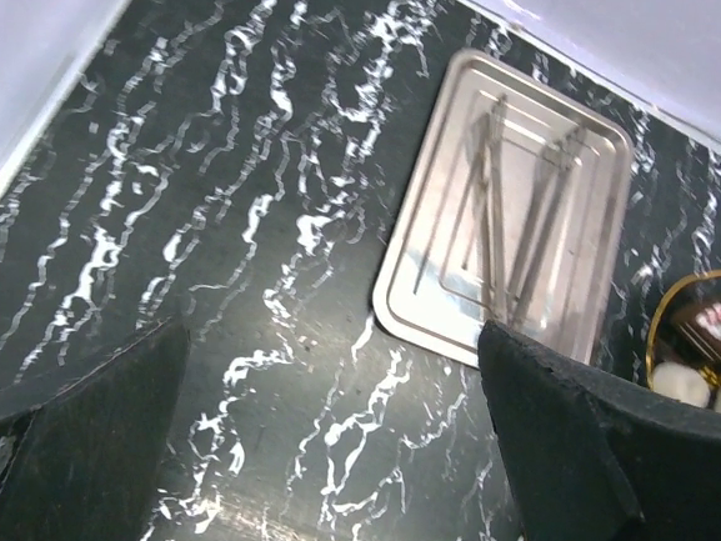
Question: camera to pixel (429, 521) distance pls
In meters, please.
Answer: 0.463 meters

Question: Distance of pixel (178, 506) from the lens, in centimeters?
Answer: 40.2 centimeters

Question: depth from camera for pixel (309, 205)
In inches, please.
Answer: 19.1 inches

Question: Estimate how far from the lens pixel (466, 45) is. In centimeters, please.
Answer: 58.1 centimeters

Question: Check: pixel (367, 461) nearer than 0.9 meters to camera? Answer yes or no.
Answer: yes

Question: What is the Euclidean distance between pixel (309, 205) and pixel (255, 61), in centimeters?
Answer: 16.1 centimeters

